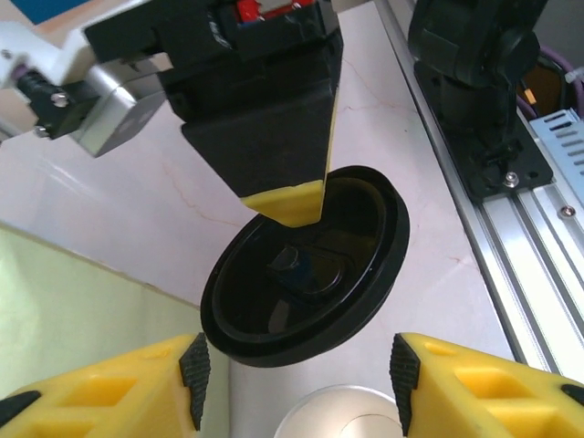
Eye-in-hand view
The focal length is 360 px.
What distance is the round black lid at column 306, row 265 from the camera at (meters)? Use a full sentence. Relative to the camera, the round black lid at column 306, row 265 sits at a depth of 0.159 m.
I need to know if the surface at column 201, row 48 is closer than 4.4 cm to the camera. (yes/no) No
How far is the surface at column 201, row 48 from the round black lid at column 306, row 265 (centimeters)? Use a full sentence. distance from the surface at column 201, row 48 to the round black lid at column 306, row 265 is roughly 9.6 cm
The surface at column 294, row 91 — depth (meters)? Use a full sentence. In this image, the depth of the surface at column 294, row 91 is roughly 0.125 m.
